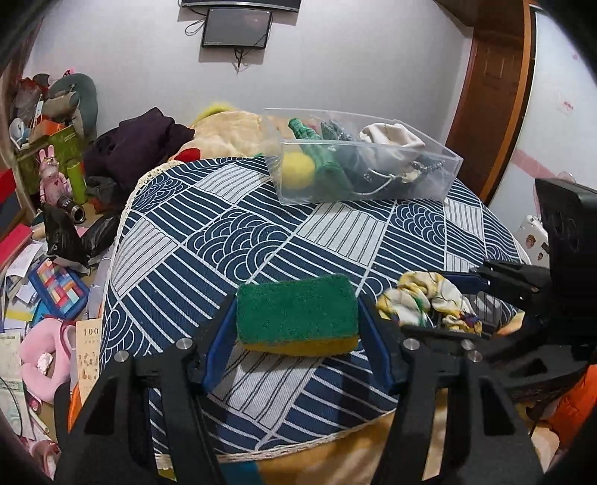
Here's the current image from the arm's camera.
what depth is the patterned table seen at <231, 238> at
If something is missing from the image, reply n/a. about 19.8 cm
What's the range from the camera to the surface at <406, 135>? about 24.8 cm
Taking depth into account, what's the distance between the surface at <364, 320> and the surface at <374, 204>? about 19.5 cm
